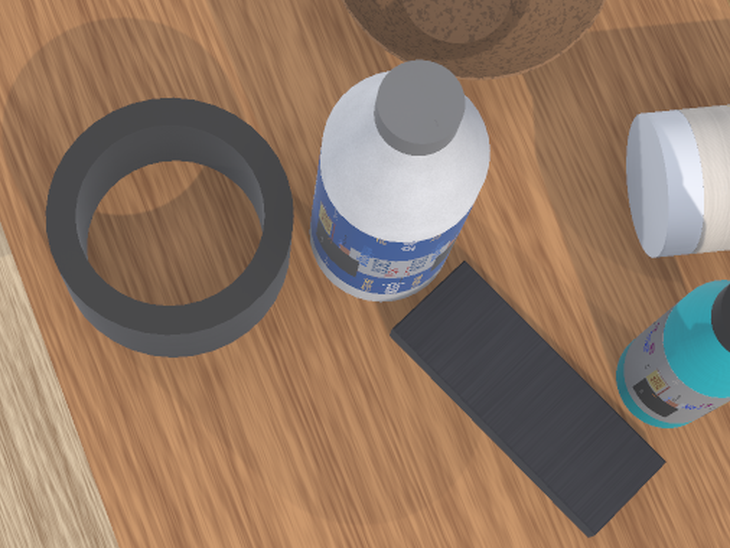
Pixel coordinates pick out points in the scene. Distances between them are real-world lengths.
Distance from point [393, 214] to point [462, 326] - 0.116m
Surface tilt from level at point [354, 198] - 63 degrees
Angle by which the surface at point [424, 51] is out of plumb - 38 degrees
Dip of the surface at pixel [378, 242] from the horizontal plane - 90 degrees
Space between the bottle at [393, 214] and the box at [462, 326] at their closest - 0.004m
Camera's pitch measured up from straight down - 14 degrees
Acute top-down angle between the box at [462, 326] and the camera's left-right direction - 46 degrees
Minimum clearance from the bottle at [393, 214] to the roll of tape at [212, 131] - 0.009m
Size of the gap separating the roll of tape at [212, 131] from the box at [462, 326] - 0.051m
